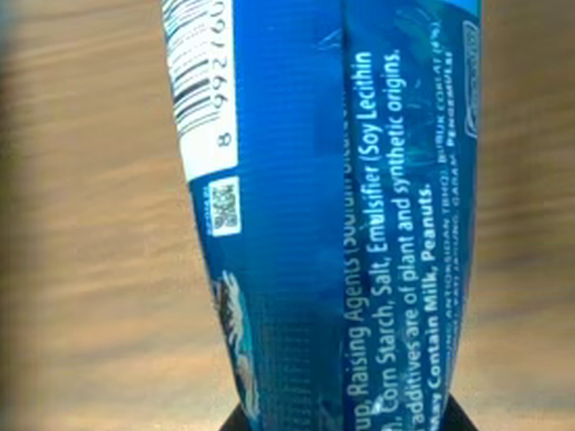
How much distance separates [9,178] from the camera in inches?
12.02

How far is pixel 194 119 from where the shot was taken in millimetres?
80

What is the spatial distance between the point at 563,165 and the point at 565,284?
0.045 metres

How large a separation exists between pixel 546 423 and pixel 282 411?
199 mm

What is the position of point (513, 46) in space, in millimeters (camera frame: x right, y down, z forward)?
(90, -67, 261)

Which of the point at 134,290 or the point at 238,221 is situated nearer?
the point at 238,221

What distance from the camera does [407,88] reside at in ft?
0.240

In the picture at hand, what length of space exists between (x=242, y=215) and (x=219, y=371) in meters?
0.207

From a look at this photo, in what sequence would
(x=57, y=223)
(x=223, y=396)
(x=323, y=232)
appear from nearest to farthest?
(x=323, y=232) → (x=223, y=396) → (x=57, y=223)

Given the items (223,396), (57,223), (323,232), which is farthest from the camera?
(57,223)

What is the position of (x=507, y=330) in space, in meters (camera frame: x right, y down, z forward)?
(0.082, 0.043, 0.247)

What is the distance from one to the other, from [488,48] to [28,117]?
7.91 inches

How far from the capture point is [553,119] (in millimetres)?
253

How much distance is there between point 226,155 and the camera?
0.076 meters

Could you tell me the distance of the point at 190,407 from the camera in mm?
272

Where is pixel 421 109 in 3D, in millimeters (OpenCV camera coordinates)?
(15, -12, 74)

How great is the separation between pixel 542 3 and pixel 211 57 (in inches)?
8.83

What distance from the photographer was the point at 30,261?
29.8 centimetres

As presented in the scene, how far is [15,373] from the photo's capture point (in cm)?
29.2

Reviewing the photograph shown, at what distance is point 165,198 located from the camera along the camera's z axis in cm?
28.7

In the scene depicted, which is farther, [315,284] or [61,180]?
[61,180]

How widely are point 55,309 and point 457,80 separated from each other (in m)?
0.250

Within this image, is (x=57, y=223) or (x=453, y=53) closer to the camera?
(x=453, y=53)
